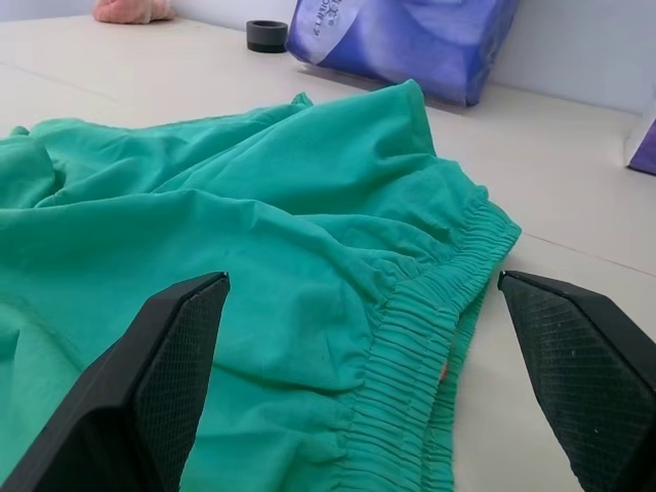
The spot at pixel column 258, row 22 is how far from the camera?

627 mm.

Between the spot at pixel column 163, row 408 and the spot at pixel column 614, row 180, which is further from where the shot was taken?

The spot at pixel column 614, row 180.

From the camera, how far is the spot at pixel column 142, row 451?

60 mm.

